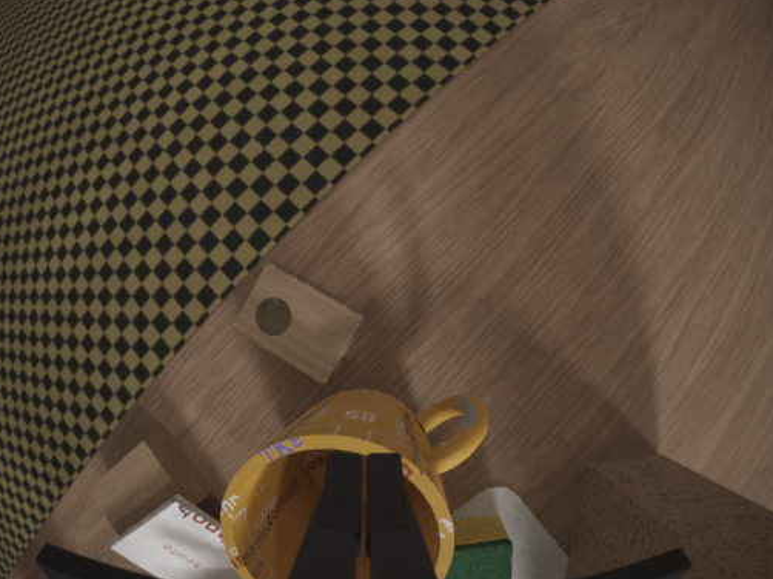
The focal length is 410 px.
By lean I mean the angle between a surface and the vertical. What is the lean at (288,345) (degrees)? 90 deg.
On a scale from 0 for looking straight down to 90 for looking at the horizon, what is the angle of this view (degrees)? 5 deg.
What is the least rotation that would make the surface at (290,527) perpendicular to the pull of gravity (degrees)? 89 deg.
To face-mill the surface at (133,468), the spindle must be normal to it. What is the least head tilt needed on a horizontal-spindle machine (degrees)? 90 deg.
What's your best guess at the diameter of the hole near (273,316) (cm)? 2 cm.
